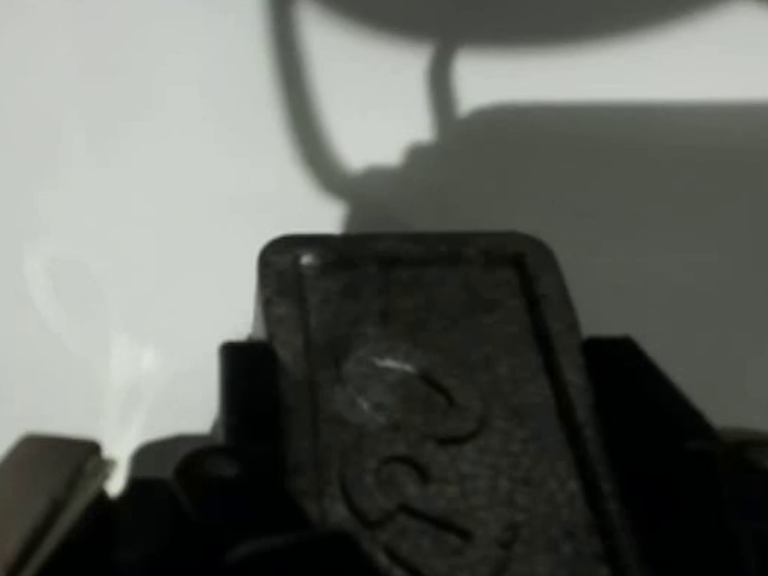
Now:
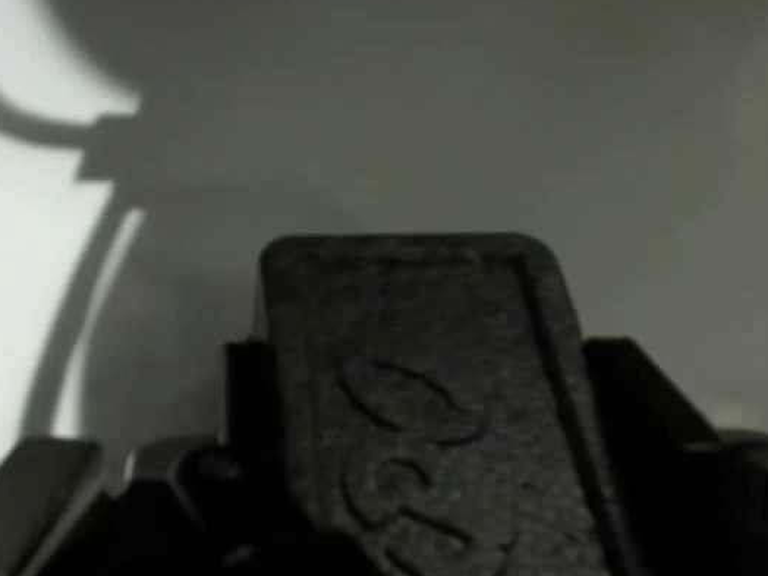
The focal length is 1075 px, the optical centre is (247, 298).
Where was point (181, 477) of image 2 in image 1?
on the gripper
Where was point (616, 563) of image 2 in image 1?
on the gripper
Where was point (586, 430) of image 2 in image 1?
on the gripper
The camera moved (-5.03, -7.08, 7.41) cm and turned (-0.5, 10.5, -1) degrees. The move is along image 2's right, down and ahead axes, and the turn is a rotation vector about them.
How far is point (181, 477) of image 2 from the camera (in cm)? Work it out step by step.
Match in image 1: it moves with the camera, so can't triangulate
Depth by eye ≈ 12.1 cm
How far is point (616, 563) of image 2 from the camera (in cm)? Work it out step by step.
Match in image 1: it moves with the camera, so can't triangulate
Depth by eye ≈ 13.8 cm
